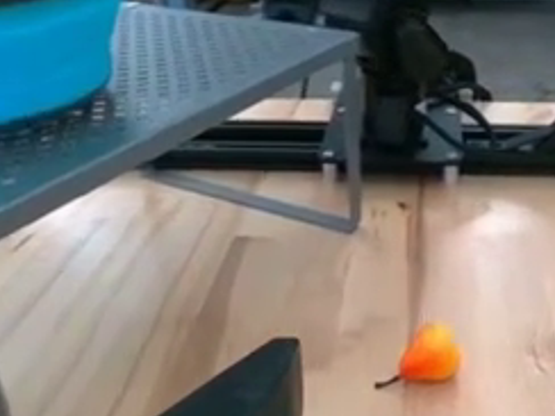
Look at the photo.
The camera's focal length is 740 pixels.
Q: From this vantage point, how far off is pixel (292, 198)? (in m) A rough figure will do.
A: 0.63 meters from the camera.
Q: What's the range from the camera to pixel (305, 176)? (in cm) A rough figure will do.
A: Roughly 67 centimeters from the viewpoint.
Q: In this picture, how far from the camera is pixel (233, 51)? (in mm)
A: About 486 millimeters.
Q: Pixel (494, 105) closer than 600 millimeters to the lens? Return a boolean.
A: false
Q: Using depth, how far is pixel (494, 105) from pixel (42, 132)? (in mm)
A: approx 544 millimeters
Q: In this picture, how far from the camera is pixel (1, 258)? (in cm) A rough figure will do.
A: I'd estimate 59 centimeters.
